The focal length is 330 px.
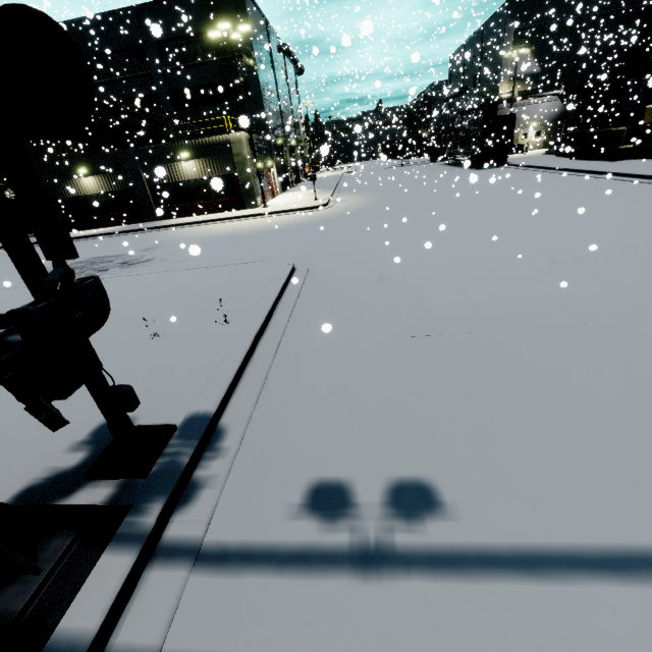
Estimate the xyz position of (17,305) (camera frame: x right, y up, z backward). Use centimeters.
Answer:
(-919, 62, -973)

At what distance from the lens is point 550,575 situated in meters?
2.45

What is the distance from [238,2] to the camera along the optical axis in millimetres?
24828

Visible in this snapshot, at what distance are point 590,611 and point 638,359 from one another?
143 inches

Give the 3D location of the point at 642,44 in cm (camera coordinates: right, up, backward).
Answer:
(2990, 2662, -3081)

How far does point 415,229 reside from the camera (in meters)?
12.7

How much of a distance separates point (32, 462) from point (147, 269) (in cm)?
1026

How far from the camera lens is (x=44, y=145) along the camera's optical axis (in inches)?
1216

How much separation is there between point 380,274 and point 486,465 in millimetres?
6076

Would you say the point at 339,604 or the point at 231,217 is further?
the point at 231,217

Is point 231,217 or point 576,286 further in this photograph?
point 231,217

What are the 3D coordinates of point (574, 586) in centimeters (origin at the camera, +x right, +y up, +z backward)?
(181, -190, -238)

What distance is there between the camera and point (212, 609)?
2527 mm

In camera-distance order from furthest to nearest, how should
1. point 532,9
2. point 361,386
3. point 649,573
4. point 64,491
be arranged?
1. point 532,9
2. point 361,386
3. point 64,491
4. point 649,573

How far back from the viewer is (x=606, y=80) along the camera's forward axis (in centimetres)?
3659

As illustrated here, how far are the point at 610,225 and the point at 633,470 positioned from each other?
994cm

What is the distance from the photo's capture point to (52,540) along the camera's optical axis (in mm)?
2631

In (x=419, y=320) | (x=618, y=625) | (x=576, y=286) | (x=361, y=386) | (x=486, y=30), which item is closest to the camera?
(x=618, y=625)

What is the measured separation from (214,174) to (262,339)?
2168 cm

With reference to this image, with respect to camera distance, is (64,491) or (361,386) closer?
(64,491)

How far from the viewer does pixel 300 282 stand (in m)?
8.75

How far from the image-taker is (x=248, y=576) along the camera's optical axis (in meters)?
2.70

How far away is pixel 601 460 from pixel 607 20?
181 feet
